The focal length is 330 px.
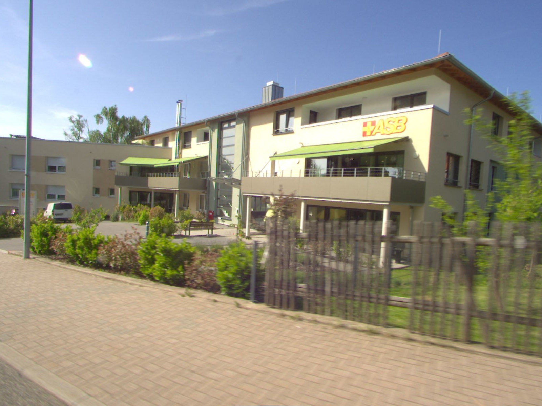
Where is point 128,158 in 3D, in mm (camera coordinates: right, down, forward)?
(-15024, -4486, 35038)

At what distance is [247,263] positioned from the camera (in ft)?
16.9

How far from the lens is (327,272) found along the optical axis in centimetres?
1198

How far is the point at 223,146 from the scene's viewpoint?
28.1 meters

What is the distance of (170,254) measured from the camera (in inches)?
251

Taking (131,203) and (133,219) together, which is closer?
(133,219)

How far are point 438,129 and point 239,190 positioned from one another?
14565mm

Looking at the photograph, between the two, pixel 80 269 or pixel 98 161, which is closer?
pixel 80 269

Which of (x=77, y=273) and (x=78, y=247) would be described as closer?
(x=77, y=273)

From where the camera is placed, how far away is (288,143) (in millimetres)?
22197

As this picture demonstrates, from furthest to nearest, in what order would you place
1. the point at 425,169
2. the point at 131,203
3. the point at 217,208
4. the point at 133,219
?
the point at 131,203 → the point at 133,219 → the point at 217,208 → the point at 425,169

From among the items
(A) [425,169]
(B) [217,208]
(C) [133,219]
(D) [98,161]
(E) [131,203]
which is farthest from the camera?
(D) [98,161]

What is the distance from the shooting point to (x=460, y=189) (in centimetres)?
1768

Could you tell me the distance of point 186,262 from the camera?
623 centimetres

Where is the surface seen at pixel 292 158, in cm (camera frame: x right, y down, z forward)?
(115, -227, 1782)

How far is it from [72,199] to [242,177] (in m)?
21.7

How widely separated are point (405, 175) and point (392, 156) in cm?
539

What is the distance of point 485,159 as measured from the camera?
19.9 meters

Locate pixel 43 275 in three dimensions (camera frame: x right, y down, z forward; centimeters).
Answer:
(-512, 157, 741)

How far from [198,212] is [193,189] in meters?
3.29

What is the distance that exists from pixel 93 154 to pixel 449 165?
1331 inches

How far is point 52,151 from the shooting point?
35.3 meters

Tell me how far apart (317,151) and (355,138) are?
2.18m
